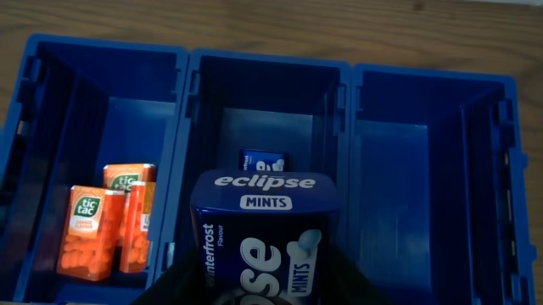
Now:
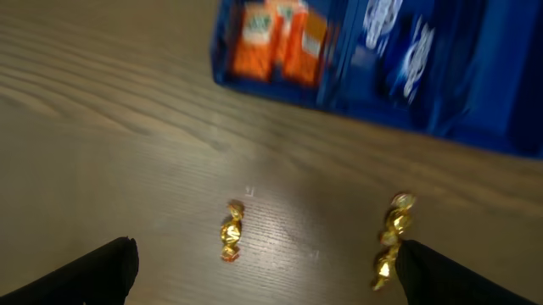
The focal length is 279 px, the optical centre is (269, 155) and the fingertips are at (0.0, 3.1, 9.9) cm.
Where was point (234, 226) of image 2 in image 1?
out of view
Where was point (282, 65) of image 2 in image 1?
[121, 253]
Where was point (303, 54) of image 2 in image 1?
[141, 235]
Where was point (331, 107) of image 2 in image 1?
out of view
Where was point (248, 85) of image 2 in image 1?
[73, 290]
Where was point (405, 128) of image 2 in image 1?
out of view
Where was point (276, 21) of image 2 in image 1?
[108, 201]
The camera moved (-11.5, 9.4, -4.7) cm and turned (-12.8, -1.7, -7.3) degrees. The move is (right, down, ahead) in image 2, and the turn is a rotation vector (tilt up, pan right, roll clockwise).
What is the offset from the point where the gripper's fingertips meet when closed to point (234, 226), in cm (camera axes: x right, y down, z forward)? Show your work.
Same point in image 1: out of view, so can't triangulate
Estimated depth ≈ 27.6 cm
Right of the camera = (x - centre x) · depth / focal length = (234 - 269) · 27.6 / 279 = -3.5 cm
Down from the camera = (y - centre y) · depth / focal length = (226 - 155) · 27.6 / 279 = 7.0 cm
Offset = (right, down, depth) - fingertips = (-3.5, 7.0, 27.6) - (0.0, 3.1, 9.9) = (-3.5, 3.9, 17.7) cm
Would the fingertips close on that exact spot? no
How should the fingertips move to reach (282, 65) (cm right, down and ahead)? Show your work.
Same point in image 1: (121, 253)
Lens distortion: small
Without the rotation = (121, 253) rotated by (12.8, 1.7, 7.3) degrees = (131, 169)
Disparity in x = 131 - 282 = -151 px
Pixels from centre = 131 - 269 = -138 px
Depth = (focal length · move right - pixels from centre · move ahead) / disparity = (279 · (-11.5) - (-138) · (-4.7)) / (-151) = (-3208.5 - 648.6) / (-151) = -3857.1 / (-151) = 25.5 cm
Right of the camera = (x - centre x) · depth / focal length = (282 - 269) · 25.5 / 279 = 1.2 cm
Down from the camera = (y - centre y) · depth / focal length = (65 - 155) · 25.5 / 279 = -8.2 cm
Offset = (right, down, depth) - fingertips = (1.2, -8.2, 25.5) - (0.0, 3.1, 9.9) = (1.2, -11.3, 15.6) cm
Would the fingertips close on that exact spot? no
